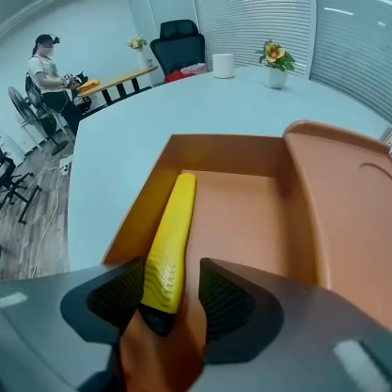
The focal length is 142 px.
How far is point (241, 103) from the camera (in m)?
0.290
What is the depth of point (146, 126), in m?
0.296
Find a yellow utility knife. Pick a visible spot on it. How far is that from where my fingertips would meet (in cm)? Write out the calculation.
Where the fingertips would meet: pixel (166, 257), depth ≈ 10.7 cm
Yellow utility knife: pixel (169, 231), depth ≈ 13.0 cm
Forward = object depth - fingertip depth = 13.0 - 10.7 = 2.3 cm
Right of the fingertips ≈ 0.1 cm
Down from the fingertips ≈ -1.4 cm
Distance = √(forward² + right² + down²) = √(2.3² + 0.1² + (-1.4)²) = 2.7 cm
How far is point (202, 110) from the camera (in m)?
0.295
